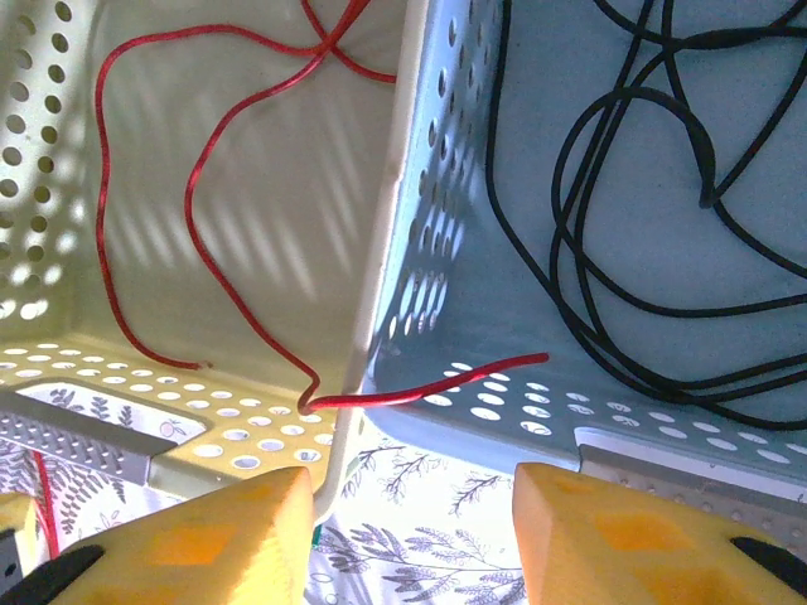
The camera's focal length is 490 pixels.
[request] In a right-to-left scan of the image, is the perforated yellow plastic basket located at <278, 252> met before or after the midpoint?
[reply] after
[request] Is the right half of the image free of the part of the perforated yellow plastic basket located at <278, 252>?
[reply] yes
